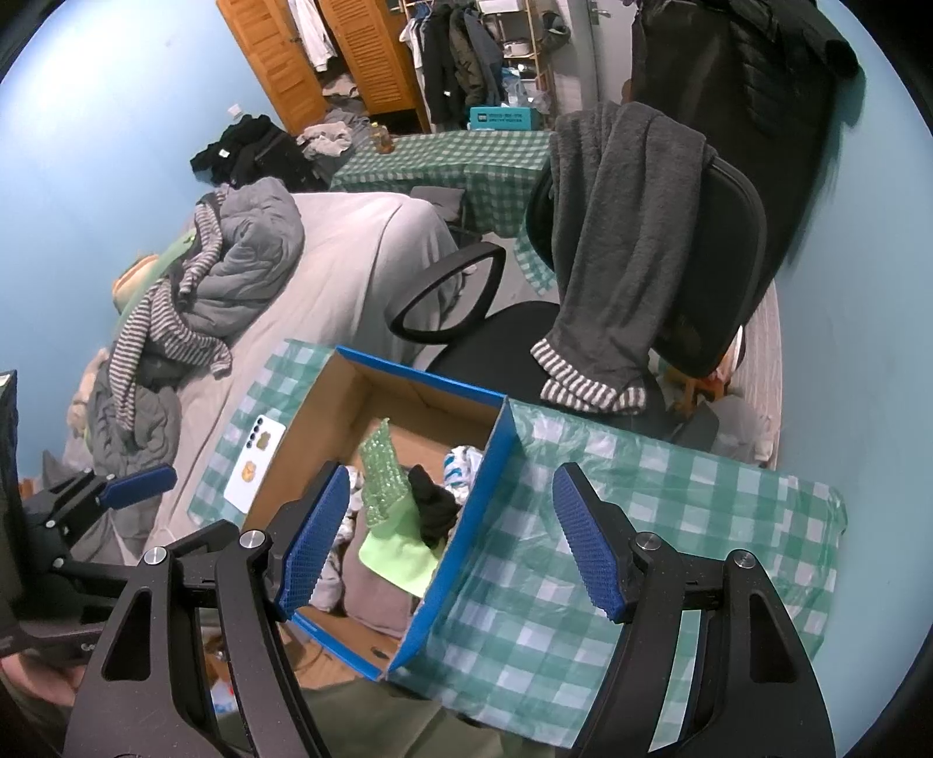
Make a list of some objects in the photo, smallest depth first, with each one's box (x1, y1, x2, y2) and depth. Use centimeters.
1. green bubble wrap: [359, 419, 411, 529]; 34.0 cm
2. light green cloth: [359, 419, 444, 598]; 35.6 cm
3. black office chair: [385, 157, 766, 449]; 38.8 cm
4. dark gray towel: [532, 103, 715, 412]; 43.3 cm
5. blue cardboard box: [252, 347, 517, 679]; 46.6 cm
6. white smartphone: [223, 415, 286, 514]; 50.4 cm
7. striped cloth: [531, 338, 647, 413]; 65.7 cm
8. striped cloth: [108, 190, 232, 433]; 87.2 cm
9. gray blanket: [182, 177, 304, 339]; 96.8 cm
10. light green cloth: [114, 228, 196, 336]; 118.5 cm
11. black jacket: [190, 114, 284, 187]; 142.5 cm
12. teal box: [470, 106, 539, 131]; 150.5 cm

